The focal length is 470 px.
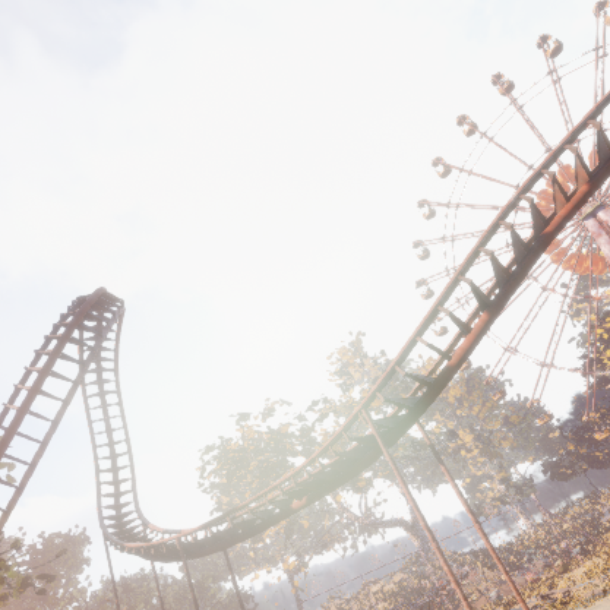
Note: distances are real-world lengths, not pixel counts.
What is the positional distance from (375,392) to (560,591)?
31584 mm

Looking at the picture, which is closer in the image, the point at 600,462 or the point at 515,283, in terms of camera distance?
the point at 515,283

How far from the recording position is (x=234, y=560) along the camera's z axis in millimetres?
70367

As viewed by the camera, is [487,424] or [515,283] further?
[487,424]

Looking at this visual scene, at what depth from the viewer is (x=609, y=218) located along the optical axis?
49478 millimetres

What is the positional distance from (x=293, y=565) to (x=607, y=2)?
70.0 metres

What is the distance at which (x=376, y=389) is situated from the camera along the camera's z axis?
13204 millimetres

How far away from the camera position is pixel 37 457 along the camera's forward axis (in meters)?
17.1

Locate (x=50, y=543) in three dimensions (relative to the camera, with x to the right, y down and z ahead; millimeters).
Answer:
(-36774, 34550, 61497)

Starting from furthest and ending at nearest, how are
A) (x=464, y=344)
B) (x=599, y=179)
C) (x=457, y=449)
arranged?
(x=457, y=449)
(x=599, y=179)
(x=464, y=344)

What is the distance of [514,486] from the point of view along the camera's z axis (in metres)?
76.8

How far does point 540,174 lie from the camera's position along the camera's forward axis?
540 inches

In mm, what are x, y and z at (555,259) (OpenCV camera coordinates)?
(27609, -4586, 55811)

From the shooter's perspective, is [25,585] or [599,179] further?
[25,585]

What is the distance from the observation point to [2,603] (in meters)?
21.7

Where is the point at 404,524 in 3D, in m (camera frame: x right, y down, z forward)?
(12.05, 27.38, 56.73)

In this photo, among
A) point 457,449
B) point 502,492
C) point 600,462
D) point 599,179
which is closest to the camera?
point 599,179

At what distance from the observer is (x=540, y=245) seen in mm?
13497

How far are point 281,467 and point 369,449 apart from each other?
3772 centimetres

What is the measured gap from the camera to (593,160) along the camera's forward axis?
172 feet

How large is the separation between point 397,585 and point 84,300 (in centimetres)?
4353

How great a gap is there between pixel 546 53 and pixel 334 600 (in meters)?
67.8

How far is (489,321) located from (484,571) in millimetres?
46176
